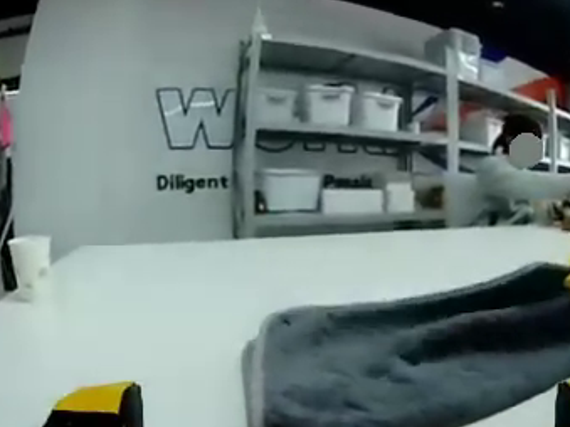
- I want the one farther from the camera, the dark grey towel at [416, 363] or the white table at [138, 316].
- Looks like the white table.
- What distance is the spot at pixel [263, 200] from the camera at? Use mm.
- It's about 2368mm away.
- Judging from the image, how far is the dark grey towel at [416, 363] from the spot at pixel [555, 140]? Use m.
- Roughly 3.800m.
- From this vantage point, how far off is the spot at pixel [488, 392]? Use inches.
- The spot at pixel [488, 392] sits about 7.6in away.
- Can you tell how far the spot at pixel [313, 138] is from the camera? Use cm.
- It's roughly 275.0cm from the lens.
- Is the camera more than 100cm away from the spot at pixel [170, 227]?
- yes
